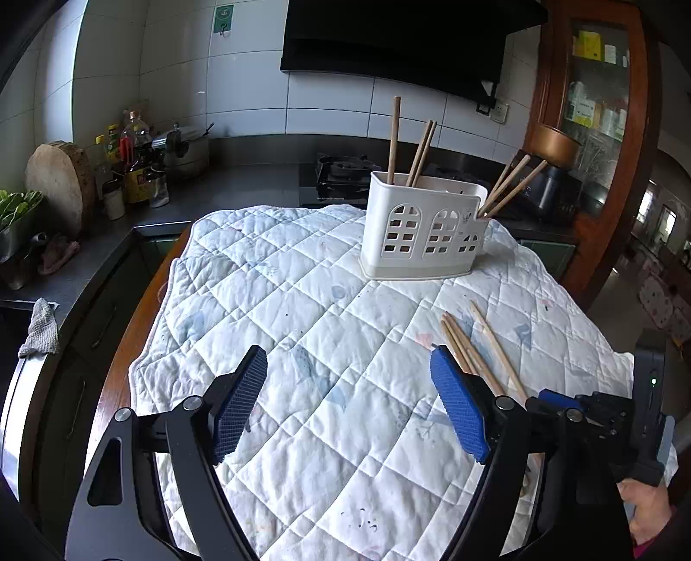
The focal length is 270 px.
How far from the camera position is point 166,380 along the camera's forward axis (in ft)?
0.707

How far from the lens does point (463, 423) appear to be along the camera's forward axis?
8.0cm

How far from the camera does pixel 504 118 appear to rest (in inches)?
38.36

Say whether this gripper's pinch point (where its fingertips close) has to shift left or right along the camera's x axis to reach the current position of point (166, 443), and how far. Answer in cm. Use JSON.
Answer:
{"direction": "left", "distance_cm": 5.8}

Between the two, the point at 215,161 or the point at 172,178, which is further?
the point at 215,161

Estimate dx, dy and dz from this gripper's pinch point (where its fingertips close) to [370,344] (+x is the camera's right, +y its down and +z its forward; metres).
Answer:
(0.025, 0.040, 0.167)

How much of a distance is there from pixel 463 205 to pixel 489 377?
0.752ft

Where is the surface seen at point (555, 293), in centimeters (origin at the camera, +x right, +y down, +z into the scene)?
(41.2, 2.9, 41.4)

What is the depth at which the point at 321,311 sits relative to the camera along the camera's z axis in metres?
0.332

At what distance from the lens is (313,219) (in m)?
0.535

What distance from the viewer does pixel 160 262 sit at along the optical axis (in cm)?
58.6

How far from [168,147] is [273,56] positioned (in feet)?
1.774

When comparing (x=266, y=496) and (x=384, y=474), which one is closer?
(x=266, y=496)

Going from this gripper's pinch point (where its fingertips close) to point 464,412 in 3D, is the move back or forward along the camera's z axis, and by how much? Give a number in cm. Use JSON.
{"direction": "back", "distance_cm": 5.0}

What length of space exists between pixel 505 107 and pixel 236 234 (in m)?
1.333

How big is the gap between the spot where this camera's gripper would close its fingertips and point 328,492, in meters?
0.143

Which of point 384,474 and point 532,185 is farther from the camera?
point 532,185

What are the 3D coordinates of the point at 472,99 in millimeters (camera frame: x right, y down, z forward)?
(530, -776, 861)

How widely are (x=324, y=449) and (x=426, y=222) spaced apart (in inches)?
11.72

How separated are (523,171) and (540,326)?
0.848 metres

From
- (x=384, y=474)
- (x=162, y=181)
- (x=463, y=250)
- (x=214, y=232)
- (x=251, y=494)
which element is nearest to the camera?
(x=251, y=494)

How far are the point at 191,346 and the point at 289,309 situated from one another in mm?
132

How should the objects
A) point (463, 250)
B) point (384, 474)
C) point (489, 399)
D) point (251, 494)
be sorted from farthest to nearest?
point (463, 250)
point (384, 474)
point (251, 494)
point (489, 399)

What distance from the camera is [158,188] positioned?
1.924ft

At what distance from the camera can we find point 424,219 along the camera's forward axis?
13.42 inches

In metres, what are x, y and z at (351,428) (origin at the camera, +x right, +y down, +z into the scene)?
(0.002, 0.135, 0.215)
